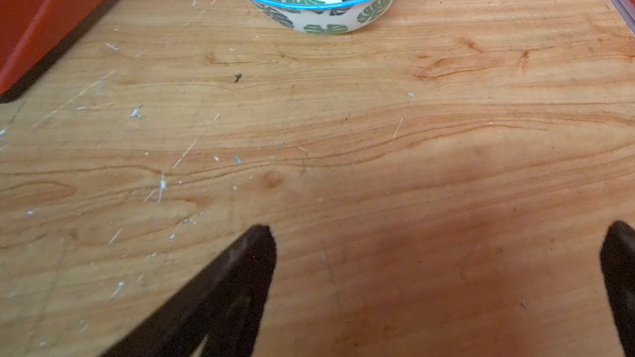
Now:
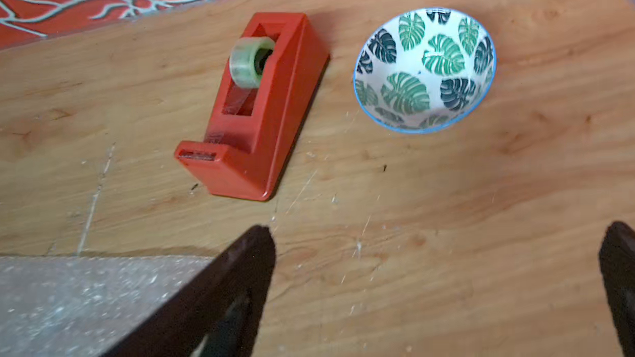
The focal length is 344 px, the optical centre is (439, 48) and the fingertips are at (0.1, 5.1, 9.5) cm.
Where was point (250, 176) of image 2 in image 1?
out of view
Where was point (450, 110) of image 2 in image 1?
[352, 7]
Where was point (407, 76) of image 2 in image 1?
out of view
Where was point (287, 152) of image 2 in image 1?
[66, 34]
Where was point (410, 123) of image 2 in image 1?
[290, 15]
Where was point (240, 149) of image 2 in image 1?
out of view
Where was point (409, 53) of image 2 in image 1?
out of view
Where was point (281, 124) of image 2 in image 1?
out of view
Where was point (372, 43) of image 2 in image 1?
out of view
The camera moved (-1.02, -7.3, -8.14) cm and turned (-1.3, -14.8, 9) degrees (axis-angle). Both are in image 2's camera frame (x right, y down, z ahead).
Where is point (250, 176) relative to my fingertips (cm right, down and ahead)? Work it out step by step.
Match in image 1: out of view, so can't triangulate
Estimated depth ~ 27.8 cm
Right of the camera ~ -15.3 cm
Down from the camera ~ 9.6 cm
From the fingertips = (right, down, depth) - fingertips = (-15.3, 9.6, 27.8) - (0.1, 5.1, 9.5) = (-15.4, 4.5, 18.3) cm
Is that point where the fingertips would close? no
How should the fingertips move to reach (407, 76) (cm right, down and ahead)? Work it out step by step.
Match in image 1: out of view, so can't triangulate
Estimated depth ~ 34.2 cm
Right of the camera ~ -3.2 cm
Down from the camera ~ 2.6 cm
From the fingertips = (right, down, depth) - fingertips = (-3.2, 2.6, 34.2) - (0.1, 5.1, 9.5) = (-3.3, -2.5, 24.7) cm
Is that point where the fingertips would close? no
